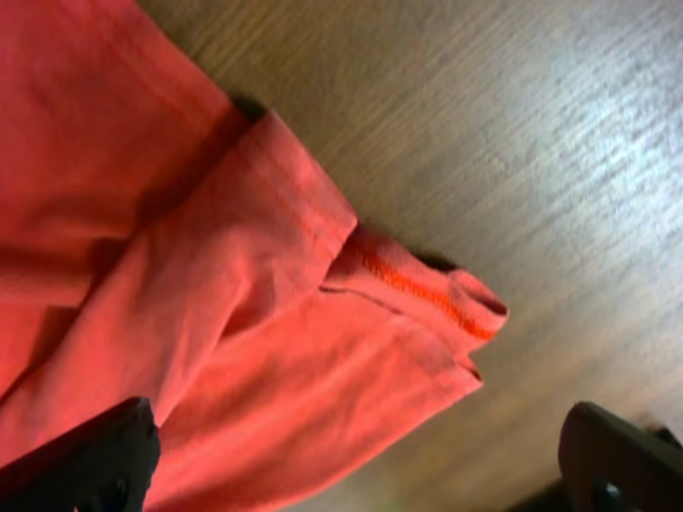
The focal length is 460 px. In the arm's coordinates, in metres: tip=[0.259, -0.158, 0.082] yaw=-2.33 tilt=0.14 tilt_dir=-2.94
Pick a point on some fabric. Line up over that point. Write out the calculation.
Fabric: at (145, 262)
Where the gripper would land: (333, 238)
Gap right in the picture: about -0.069 m
Gap up in the picture: about -0.010 m
Picture right, in the arm's axes = (cos(yaw), sin(yaw)) = (cos(-2.33), sin(-2.33)) = (-0.688, -0.725)
Picture up, in the arm's axes = (-sin(yaw), cos(yaw)) = (0.725, -0.688)
Move = gap right * picture right + gap up * picture up = -0.069 * (-0.688, -0.725) + (-0.010) * (0.725, -0.688) = (0.040, 0.057) m
Target = tip + move = (0.259, -0.158) + (0.040, 0.057) = (0.299, -0.101) m
Distance to move = sqrt(0.040^2 + 0.057^2) = 0.070 m
Already lined up (within 0.02 m)? 0.070 >= 0.02, so no
